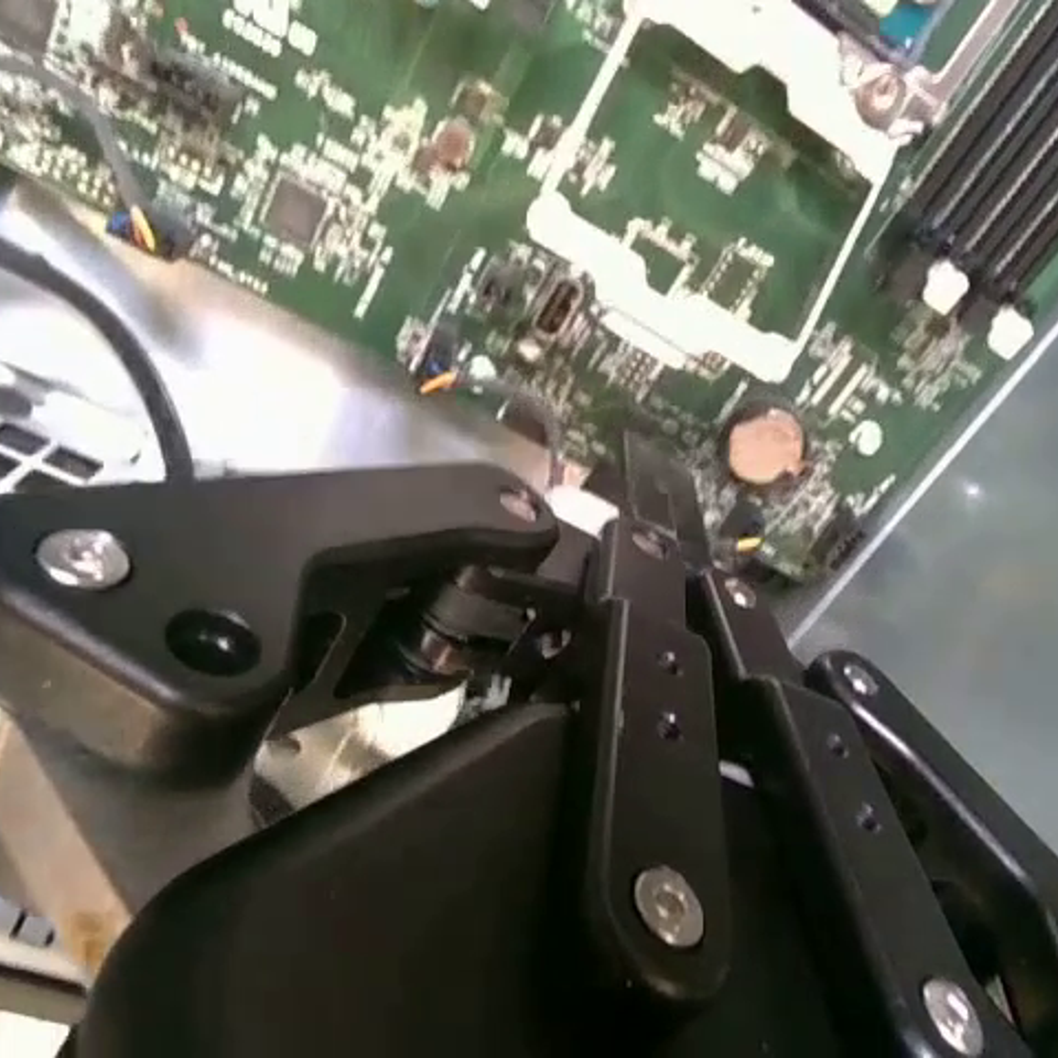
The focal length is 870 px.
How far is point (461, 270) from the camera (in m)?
0.198
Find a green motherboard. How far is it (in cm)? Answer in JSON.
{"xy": [499, 142], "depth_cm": 18.6}
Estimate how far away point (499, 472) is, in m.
0.115
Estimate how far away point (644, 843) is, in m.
0.068
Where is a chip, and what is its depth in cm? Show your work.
Pixel: (294, 214)
Opposite edges: (284, 239), (306, 185)
Apparent size = √((306 − 284)² + (239 − 185)²) = 58 px
Real size ≈ 1.2 cm
Distance = focal length × real size / apparent size = 870 × 1.2 / 58 = 18.0 cm
